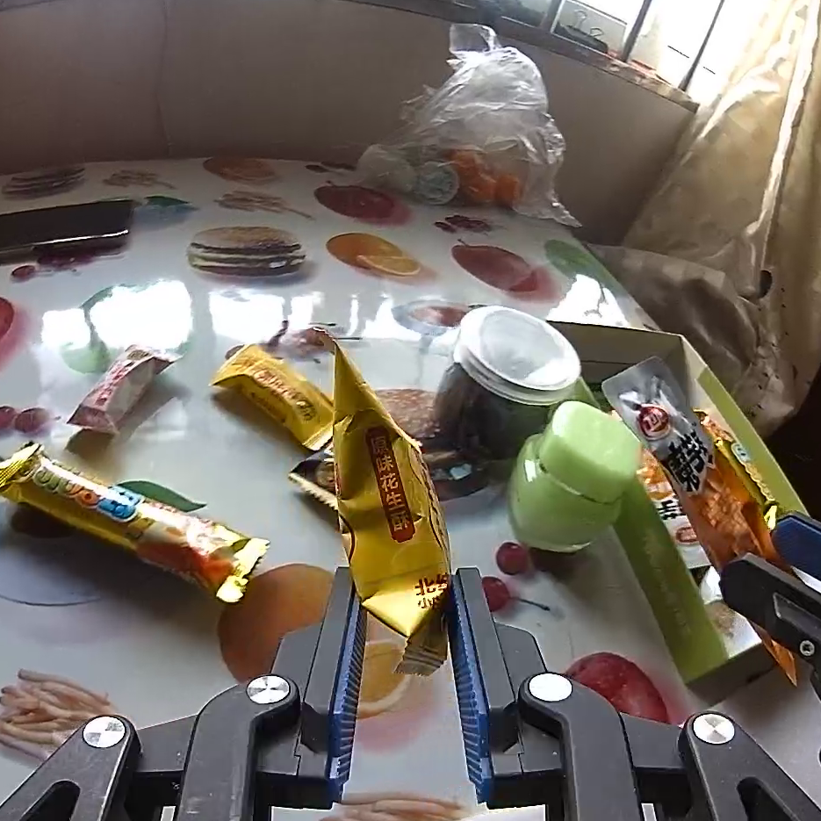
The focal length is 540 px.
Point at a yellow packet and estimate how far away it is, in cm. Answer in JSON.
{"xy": [274, 393], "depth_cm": 27.2}
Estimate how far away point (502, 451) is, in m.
0.301
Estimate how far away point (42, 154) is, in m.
0.440
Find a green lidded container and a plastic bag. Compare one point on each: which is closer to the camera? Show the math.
Green lidded container: pixel (572, 486), depth ≈ 23.5 cm
Plastic bag: pixel (476, 139), depth ≈ 48.2 cm
Depths: 23.5 < 48.2
Answer: green lidded container
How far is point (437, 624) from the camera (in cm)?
10.3
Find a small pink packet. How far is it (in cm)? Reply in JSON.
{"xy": [120, 385], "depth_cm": 24.9}
